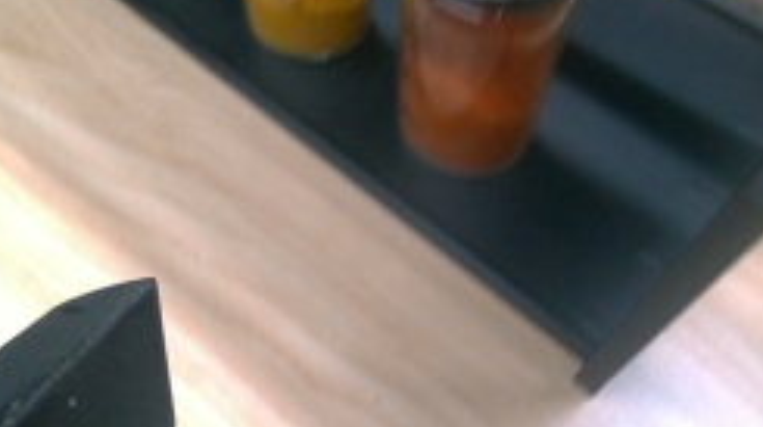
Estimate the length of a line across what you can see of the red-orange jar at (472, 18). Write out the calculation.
Physical span ~ 5.9 cm
Opposite edges: (402, 7), (562, 33)
Span in the image = sqrt((562 - 402)**2 + (33 - 7)**2) = 162 px
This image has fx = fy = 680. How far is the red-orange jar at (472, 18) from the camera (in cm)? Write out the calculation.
Distance = focal length * physical span / span in the image = 680 * 5.9 / 162 = 24.8 cm
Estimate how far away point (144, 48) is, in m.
0.315
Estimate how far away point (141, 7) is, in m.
0.324
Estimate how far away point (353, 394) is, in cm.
24.4
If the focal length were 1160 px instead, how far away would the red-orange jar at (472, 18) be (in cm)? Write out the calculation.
Distance = focal length * physical span / span in the image = 1160 * 5.9 / 162 = 42.2 cm
